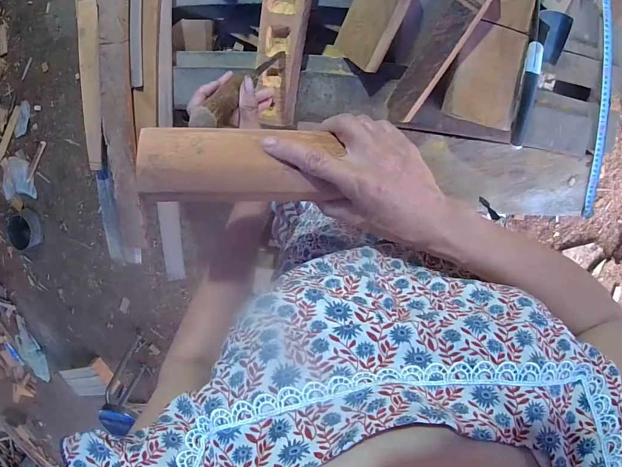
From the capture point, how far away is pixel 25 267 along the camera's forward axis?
63.38 inches

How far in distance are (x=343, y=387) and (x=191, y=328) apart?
22.8cm

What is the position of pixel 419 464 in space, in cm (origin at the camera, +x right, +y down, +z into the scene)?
(5.1, 10.8, 14.2)

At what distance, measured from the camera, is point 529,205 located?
56.3cm

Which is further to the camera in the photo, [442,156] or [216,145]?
[442,156]

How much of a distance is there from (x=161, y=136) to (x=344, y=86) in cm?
33.2

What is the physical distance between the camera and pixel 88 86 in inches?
19.65

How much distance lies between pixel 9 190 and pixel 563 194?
218.2 cm

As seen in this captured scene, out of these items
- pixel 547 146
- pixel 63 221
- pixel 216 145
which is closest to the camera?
pixel 216 145

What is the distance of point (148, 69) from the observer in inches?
19.61

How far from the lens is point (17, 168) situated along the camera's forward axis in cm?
138.7

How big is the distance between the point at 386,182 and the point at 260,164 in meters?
0.094

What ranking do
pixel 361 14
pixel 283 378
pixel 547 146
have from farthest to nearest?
pixel 547 146
pixel 361 14
pixel 283 378

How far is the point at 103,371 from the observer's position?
171.5cm

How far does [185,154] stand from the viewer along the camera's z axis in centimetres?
25.4

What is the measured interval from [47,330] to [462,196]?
7.498 feet

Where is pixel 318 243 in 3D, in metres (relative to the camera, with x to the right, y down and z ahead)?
(0.008, 0.011, 0.393)

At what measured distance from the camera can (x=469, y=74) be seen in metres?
0.435

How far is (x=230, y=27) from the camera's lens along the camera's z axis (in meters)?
0.520

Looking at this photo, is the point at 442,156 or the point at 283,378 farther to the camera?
the point at 442,156

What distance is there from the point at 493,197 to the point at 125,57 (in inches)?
25.45

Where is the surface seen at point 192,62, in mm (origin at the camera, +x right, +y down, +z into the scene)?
(-183, -262, 508)
